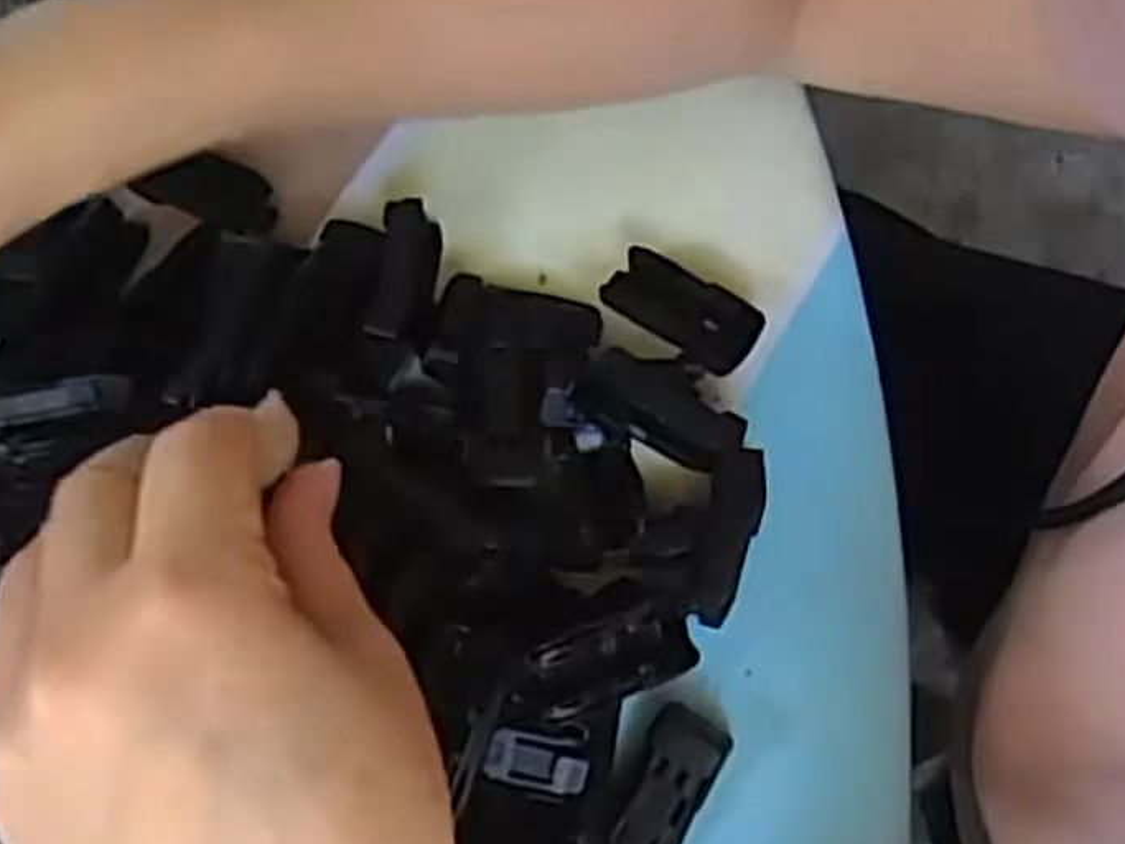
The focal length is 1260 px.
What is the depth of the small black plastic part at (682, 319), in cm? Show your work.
Opposite edges: (618, 272), (746, 358)
Physical size ≈ 4.5 cm
Size in the image = √((746 − 618)² + (358 − 272)²) = 154 px
Depth = focal length × physical size / size in the image = 1260 × 4.5 / 154 = 36.8 cm
